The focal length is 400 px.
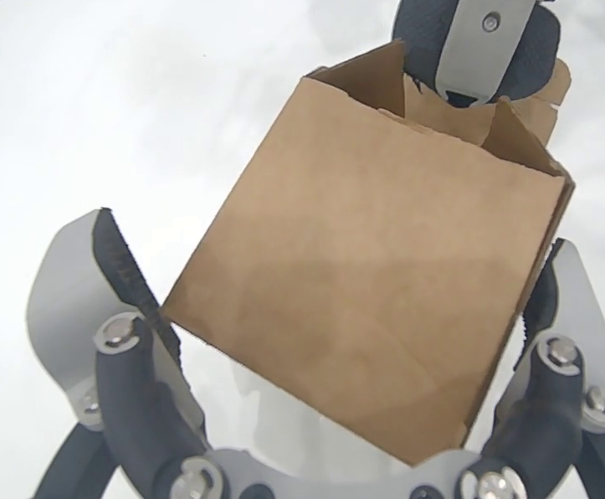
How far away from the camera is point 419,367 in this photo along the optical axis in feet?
0.292

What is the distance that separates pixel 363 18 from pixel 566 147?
0.131 meters

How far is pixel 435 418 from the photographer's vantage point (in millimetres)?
87

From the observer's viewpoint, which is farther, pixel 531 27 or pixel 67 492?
pixel 531 27

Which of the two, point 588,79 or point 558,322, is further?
point 588,79

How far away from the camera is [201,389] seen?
18.3 cm

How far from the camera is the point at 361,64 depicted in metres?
0.126

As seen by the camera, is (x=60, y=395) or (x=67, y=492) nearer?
(x=67, y=492)

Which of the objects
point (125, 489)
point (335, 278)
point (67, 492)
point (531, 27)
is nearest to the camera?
point (67, 492)

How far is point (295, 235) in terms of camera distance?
10.5cm

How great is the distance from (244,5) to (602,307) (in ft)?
0.824

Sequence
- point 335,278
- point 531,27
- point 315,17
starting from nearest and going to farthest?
point 335,278 < point 531,27 < point 315,17

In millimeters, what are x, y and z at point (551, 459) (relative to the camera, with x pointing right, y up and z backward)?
(40, -34, -61)

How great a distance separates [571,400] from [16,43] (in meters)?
0.356

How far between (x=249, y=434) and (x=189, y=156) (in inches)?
5.47

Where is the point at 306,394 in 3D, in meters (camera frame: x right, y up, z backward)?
(0.001, -0.033, -0.093)

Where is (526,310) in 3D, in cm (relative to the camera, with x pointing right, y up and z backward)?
(5.8, -1.6, -9.9)

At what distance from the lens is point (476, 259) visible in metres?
0.093

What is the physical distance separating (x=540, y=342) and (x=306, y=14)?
22.0 centimetres

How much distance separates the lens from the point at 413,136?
0.344 ft

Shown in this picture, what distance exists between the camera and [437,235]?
0.318 ft

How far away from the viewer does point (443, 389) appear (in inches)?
3.43

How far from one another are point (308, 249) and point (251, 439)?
0.108 m
